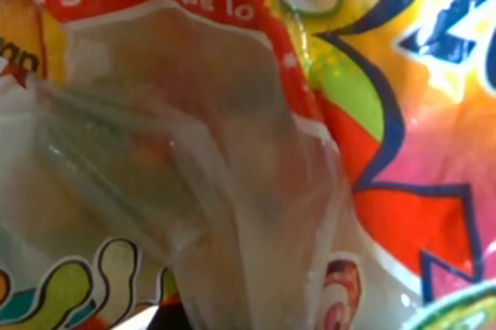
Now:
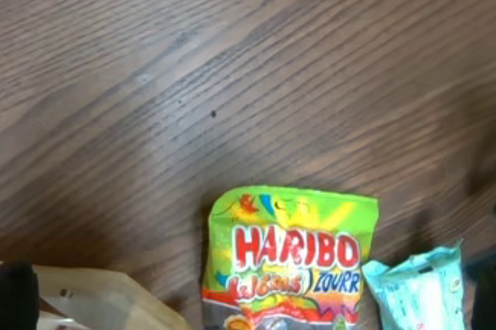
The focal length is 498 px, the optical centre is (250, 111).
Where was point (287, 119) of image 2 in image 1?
out of view
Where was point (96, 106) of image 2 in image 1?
out of view
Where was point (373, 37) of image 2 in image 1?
out of view
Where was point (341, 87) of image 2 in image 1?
out of view
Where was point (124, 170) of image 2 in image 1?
out of view
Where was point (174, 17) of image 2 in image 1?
out of view
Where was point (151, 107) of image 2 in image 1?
out of view
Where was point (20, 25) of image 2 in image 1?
out of view
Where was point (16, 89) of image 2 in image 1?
out of view
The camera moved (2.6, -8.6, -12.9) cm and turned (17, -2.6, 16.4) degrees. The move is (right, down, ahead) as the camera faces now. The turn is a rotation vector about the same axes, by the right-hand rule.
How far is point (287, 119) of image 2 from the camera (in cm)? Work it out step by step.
In image 1: out of view, so can't triangulate
Depth ~ 36.2 cm
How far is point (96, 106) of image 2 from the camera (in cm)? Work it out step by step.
In image 1: out of view, so can't triangulate
Depth ~ 33.5 cm
